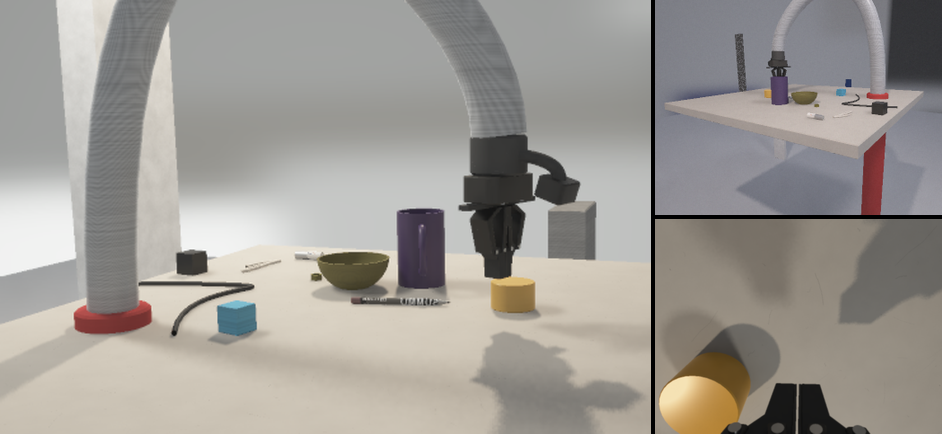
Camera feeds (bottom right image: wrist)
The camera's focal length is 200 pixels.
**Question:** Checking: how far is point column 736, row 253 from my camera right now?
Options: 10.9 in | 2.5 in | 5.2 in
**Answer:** 5.2 in

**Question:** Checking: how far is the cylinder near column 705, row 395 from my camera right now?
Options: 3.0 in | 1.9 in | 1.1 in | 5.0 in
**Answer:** 5.0 in

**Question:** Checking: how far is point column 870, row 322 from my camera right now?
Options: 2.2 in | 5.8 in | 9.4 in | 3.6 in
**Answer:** 5.8 in

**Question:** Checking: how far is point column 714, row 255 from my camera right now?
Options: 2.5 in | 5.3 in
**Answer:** 5.3 in

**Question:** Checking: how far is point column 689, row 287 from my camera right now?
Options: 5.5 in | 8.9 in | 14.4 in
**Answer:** 5.5 in

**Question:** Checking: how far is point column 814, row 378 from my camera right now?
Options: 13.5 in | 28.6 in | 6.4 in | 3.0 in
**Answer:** 6.4 in

